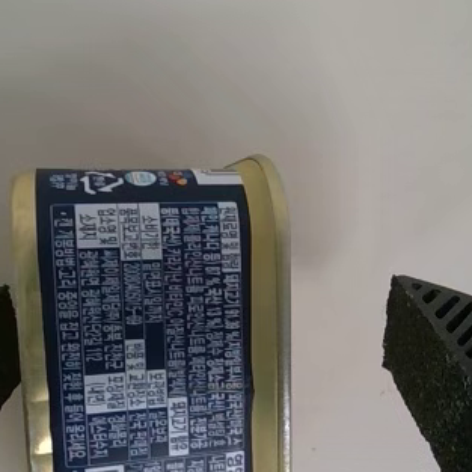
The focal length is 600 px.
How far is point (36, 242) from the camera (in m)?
0.104
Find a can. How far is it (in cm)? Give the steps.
Location: (154, 272)
Edges: (23, 397), (288, 381)
Apparent size = sqrt((288 - 23)^2 + (397 - 381)^2) = 265 px
Real size: about 5.0 cm
Depth = focal length * real size / apparent size = 600 * 5.0 / 265 = 11.3 cm
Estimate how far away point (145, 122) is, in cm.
15.4
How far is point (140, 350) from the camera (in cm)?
11.0
